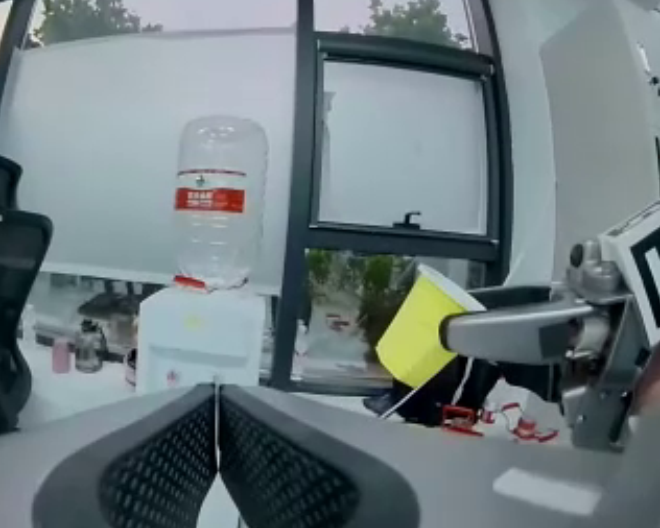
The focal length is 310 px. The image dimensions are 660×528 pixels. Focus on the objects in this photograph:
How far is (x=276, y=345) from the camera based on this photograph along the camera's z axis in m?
1.223

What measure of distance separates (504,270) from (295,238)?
898 mm

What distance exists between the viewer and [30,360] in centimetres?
90.5

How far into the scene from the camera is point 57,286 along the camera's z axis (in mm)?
1121

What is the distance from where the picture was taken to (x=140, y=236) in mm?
1150

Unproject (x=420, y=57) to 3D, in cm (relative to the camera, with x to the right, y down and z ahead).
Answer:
(44.0, -85.5, 125.4)

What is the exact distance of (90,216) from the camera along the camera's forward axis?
1096 mm

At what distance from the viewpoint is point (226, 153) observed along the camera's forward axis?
2.205ft

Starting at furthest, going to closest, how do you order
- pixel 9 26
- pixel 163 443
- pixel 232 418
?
pixel 9 26 > pixel 232 418 > pixel 163 443

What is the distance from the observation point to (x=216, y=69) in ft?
3.777

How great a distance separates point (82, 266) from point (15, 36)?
1.386 metres

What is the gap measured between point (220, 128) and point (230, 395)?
0.711m

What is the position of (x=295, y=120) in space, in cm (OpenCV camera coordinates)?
(-11.0, -56.0, 116.9)

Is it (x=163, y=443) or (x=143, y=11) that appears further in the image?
(x=143, y=11)

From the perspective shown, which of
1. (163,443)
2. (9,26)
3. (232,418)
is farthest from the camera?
(9,26)

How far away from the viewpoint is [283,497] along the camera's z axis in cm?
7.9

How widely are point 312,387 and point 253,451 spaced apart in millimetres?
1287

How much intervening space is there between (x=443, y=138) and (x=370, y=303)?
2.514ft

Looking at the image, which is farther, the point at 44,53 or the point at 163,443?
the point at 44,53

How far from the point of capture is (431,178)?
1.360 m

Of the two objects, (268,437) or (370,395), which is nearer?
(268,437)

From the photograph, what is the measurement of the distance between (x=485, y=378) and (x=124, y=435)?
127.7 cm

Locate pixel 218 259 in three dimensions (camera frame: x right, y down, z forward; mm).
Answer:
(-257, -8, 706)
